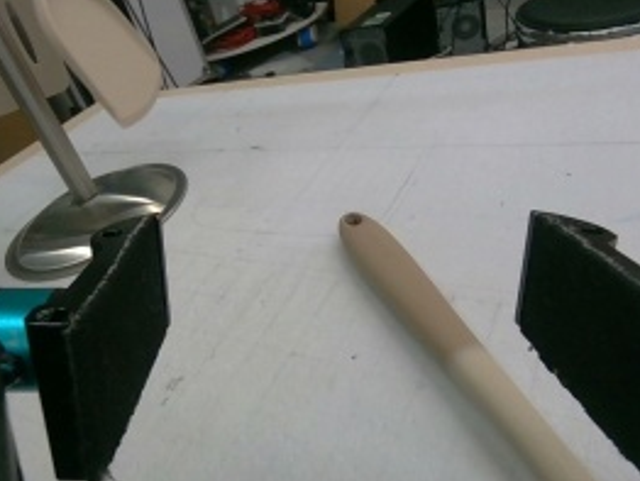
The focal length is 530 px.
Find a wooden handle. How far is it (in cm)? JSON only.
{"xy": [394, 274], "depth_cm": 23.1}
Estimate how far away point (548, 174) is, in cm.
28.4
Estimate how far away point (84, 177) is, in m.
0.391
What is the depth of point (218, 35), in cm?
315.9
